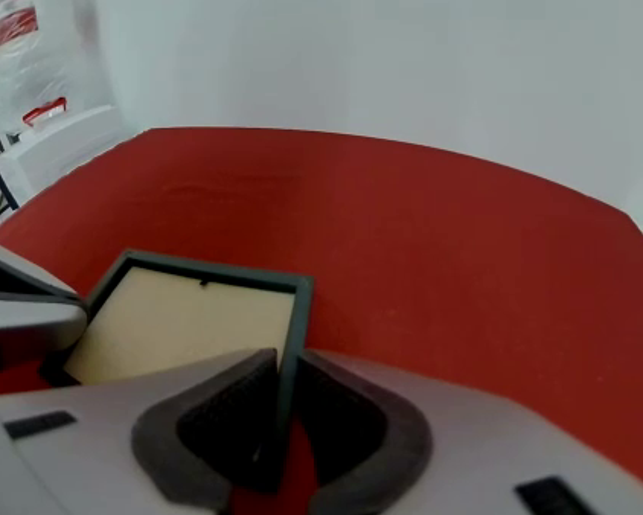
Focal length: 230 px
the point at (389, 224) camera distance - 8 inches
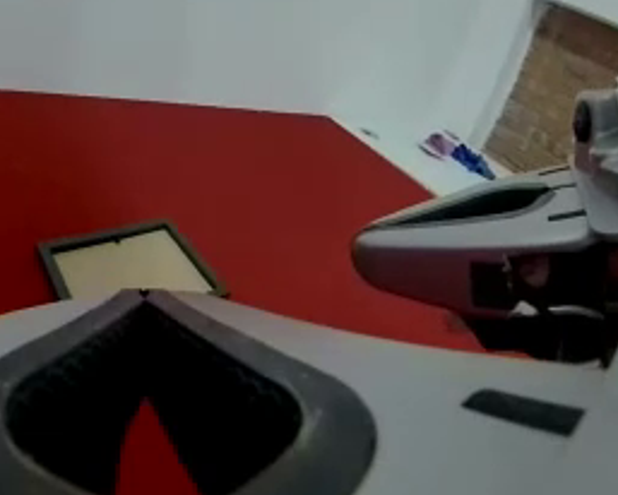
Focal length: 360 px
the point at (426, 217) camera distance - 8 inches
